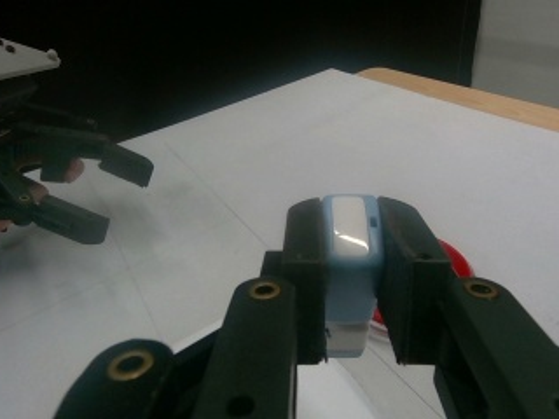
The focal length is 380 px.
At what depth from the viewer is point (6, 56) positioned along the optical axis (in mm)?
251

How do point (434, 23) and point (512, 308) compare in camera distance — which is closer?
point (512, 308)

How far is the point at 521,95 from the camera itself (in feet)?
4.778

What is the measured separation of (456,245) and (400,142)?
0.527 ft

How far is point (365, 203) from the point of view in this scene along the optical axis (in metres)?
0.095

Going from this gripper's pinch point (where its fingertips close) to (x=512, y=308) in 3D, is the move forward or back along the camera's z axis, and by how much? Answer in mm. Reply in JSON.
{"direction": "back", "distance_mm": 50}

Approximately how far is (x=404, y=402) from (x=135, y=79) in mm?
609

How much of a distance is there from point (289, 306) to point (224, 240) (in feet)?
0.808

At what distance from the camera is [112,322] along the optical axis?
258mm

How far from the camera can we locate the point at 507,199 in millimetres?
281

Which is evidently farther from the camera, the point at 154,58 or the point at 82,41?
the point at 154,58

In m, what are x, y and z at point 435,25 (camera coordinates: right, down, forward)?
(0.491, -0.580, 1.145)

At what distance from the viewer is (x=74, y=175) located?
12.73 inches

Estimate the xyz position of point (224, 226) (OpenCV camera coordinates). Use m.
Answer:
(-0.045, 0.014, 0.321)

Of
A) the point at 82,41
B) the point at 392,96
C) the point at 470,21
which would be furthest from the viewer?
the point at 470,21

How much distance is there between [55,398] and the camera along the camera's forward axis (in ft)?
0.724

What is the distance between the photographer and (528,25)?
131.8cm

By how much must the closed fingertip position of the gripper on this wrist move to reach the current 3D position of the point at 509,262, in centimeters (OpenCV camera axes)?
(12.9, 2.8, 12.1)

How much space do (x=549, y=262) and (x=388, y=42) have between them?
0.953m

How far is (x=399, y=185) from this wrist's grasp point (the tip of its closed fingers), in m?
0.229

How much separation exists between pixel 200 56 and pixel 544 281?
63.6cm

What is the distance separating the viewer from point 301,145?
41.2cm

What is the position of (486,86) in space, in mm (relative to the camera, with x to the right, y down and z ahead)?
(893, -533, 1554)

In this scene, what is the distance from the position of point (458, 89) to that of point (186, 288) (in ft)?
1.486

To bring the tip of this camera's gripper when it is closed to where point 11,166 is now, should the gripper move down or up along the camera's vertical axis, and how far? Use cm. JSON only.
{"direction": "up", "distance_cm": 3.4}

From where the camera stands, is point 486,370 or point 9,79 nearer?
point 486,370

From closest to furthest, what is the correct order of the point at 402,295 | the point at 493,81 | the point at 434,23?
1. the point at 402,295
2. the point at 434,23
3. the point at 493,81
